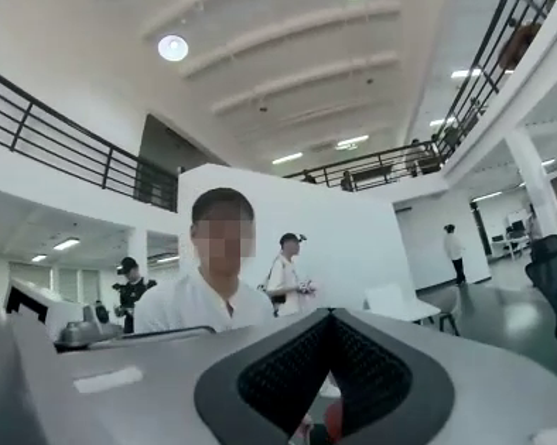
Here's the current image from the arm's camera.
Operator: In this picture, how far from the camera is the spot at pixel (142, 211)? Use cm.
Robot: 357
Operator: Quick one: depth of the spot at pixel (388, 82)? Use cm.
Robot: 483
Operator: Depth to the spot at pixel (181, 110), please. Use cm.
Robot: 501
